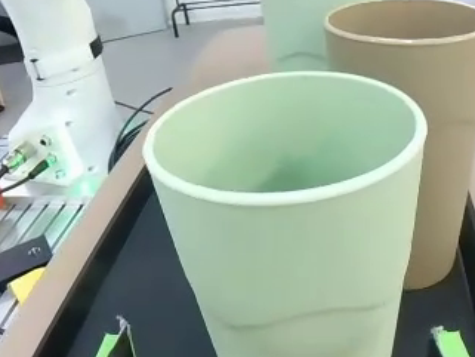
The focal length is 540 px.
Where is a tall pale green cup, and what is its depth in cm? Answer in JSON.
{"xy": [287, 174], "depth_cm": 21.1}
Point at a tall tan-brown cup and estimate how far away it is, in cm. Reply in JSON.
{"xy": [425, 48], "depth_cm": 22.1}
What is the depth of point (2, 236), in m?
0.67
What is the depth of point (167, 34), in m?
3.96
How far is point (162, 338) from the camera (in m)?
0.30
